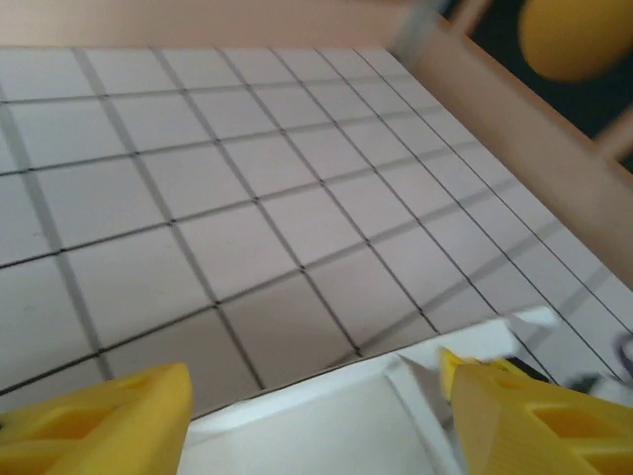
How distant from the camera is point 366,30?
0.763m

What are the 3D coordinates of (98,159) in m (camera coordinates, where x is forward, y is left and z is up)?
(0.406, 0.226, 0.083)

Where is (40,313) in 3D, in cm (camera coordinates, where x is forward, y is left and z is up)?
(30.0, 21.3, -5.7)

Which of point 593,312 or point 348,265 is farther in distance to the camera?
point 593,312

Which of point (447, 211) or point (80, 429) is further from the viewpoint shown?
point (447, 211)

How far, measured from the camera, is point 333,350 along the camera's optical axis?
1.212ft

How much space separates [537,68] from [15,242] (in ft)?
2.559

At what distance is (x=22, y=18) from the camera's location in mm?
443

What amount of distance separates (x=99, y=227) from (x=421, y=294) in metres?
0.344

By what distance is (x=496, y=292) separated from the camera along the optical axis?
497mm

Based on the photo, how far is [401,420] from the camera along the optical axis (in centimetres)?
35.0

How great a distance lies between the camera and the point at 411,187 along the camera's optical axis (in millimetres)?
569

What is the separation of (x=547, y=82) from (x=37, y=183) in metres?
0.754

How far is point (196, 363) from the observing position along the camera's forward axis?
0.319 metres

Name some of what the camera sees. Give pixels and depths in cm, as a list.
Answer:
- paper box (326,422): 32.7 cm
- tan wooden side wall (514,129): 71.8 cm

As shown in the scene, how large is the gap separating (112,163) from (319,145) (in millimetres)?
268

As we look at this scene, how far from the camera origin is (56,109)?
425 mm

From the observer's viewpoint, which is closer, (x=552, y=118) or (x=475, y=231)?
(x=475, y=231)
